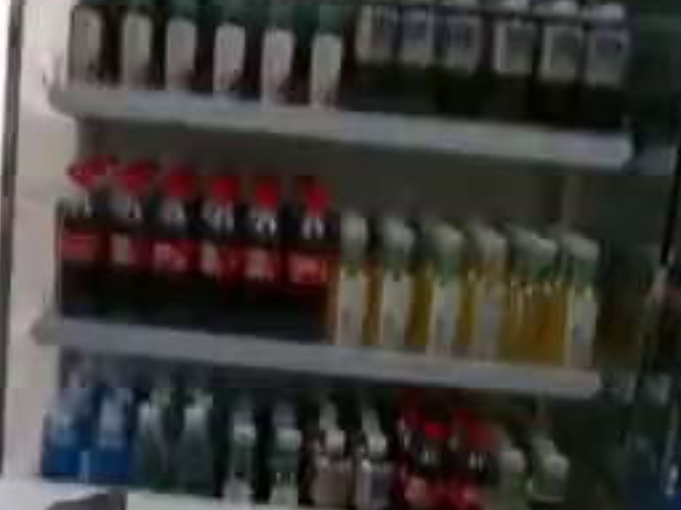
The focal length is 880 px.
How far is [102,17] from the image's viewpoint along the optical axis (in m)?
1.308

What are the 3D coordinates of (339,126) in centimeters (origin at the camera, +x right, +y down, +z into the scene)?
(-0.6, -19.1, 132.9)

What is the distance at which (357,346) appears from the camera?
1.379 m

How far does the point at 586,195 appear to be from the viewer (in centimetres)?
168.8

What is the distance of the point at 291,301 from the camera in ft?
4.533

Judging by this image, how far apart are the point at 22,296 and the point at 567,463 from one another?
89.8 cm

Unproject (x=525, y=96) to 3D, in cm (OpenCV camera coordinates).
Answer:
(28.3, -24.5, 141.2)

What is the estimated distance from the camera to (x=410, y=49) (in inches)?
53.54

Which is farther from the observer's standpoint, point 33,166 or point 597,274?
point 597,274

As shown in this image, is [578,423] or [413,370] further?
[578,423]

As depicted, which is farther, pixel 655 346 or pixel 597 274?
pixel 597 274

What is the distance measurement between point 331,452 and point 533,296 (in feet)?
1.311

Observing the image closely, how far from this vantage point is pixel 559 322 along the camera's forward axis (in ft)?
4.606

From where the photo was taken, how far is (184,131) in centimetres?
161.4

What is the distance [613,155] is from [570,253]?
0.161 metres

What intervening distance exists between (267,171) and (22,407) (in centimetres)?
61.9

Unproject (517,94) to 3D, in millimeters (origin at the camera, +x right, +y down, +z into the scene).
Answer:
(270, -248, 1409)

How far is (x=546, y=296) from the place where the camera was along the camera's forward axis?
140.0 cm

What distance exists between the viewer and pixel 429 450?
139.5 cm

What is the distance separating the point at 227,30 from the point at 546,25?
48.5 cm

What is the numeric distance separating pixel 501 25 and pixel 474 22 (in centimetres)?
4.1
